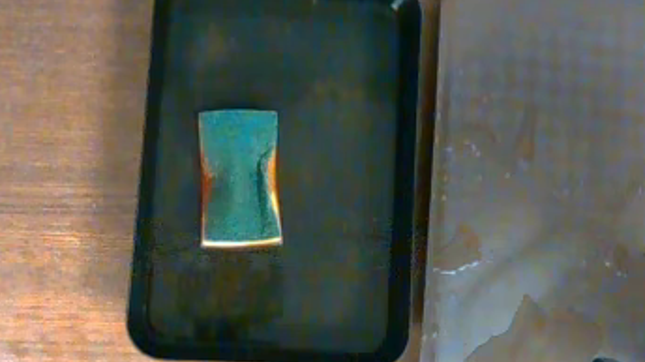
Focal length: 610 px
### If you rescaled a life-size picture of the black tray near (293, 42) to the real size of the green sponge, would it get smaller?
Yes

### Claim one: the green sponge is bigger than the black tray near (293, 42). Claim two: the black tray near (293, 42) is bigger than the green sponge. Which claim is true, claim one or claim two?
Claim two

